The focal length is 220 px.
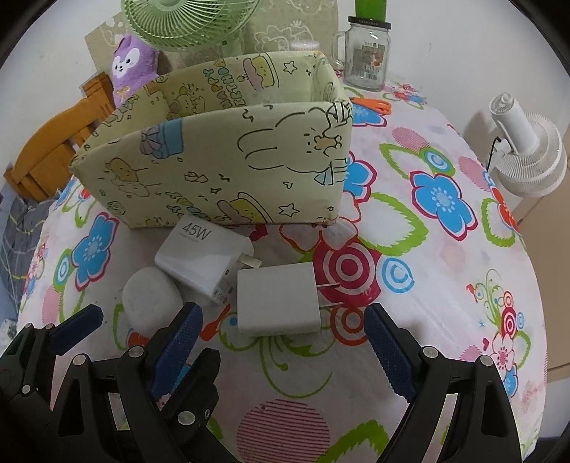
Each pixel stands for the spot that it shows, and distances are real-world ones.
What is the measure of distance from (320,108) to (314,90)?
0.104 meters

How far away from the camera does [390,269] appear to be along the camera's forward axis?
144 millimetres

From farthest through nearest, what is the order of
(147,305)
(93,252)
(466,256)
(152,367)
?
(93,252)
(466,256)
(147,305)
(152,367)

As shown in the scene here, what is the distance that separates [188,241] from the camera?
0.139m

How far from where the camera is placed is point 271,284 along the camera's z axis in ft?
0.396

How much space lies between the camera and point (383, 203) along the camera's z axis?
176 millimetres

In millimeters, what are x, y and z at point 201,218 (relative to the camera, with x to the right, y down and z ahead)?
(-59, -10, 150)

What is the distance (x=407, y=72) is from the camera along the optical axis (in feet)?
1.236

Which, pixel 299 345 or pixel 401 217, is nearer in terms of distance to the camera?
pixel 299 345

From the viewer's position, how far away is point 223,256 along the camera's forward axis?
132 millimetres

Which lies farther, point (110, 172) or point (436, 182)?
point (436, 182)

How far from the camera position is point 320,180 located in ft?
0.411

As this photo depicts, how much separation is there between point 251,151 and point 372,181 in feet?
0.422

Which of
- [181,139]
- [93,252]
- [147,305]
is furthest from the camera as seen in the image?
[93,252]

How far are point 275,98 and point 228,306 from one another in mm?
206

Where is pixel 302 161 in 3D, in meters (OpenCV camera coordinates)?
(0.009, -0.037, 0.113)

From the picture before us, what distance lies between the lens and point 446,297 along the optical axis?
0.127 m

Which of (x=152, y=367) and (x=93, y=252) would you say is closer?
(x=152, y=367)

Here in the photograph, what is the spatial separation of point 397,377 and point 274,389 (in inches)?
2.99

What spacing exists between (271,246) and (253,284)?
4.6 cm

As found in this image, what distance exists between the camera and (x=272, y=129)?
95 mm

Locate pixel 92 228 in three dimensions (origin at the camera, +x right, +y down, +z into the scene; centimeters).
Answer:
(-23.0, -0.8, 19.3)

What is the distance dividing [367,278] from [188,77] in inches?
10.30
